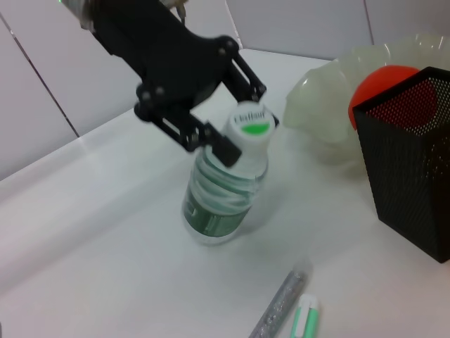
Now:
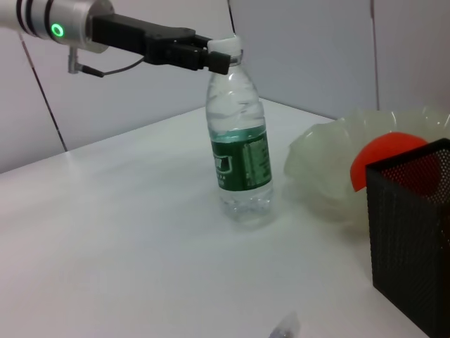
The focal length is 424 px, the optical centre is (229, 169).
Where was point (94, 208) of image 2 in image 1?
[111, 188]
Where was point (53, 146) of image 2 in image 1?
[64, 134]
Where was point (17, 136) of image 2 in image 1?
[27, 130]
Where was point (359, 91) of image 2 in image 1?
[351, 27]
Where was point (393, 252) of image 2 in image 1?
[390, 186]
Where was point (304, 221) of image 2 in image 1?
[309, 168]
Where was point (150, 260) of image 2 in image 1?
[169, 228]
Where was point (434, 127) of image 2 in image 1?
[429, 52]
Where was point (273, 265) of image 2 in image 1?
[283, 215]
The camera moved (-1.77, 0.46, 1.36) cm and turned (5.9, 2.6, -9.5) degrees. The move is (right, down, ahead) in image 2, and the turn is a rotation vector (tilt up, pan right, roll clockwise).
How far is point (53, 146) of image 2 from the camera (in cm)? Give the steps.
In image 1: (64, 134)
Lens distortion: small
With the camera's turn undone = (64, 134) rotated by (-5.9, -2.6, 9.5) degrees = (47, 149)
Parallax in x = 47 - 53 = -6 px, too small to triangulate
Estimated depth ≈ 82.6 cm
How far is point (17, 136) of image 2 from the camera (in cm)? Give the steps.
In image 1: (27, 130)
Lens distortion: small
With the camera's turn undone = (27, 130) rotated by (-5.9, -2.6, 9.5) degrees = (11, 138)
Parallax in x = 11 - 17 = -6 px, too small to triangulate
Estimated depth ≈ 79.1 cm
